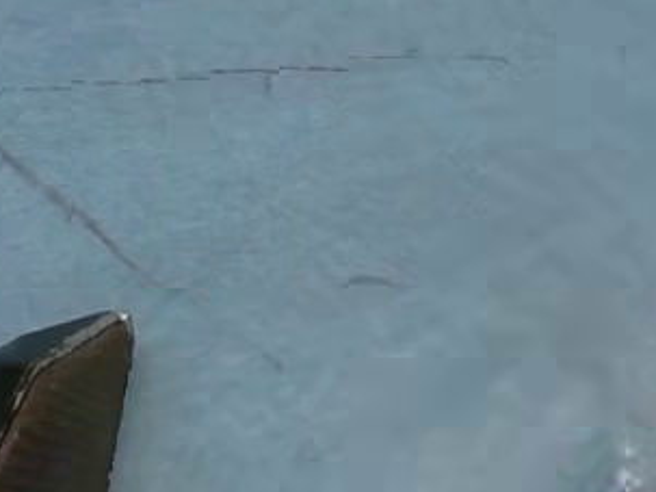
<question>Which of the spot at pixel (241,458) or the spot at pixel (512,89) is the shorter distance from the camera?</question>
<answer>The spot at pixel (241,458)</answer>
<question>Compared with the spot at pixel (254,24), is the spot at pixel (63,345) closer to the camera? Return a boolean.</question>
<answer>True</answer>
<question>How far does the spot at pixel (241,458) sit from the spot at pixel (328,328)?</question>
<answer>2.5 centimetres</answer>
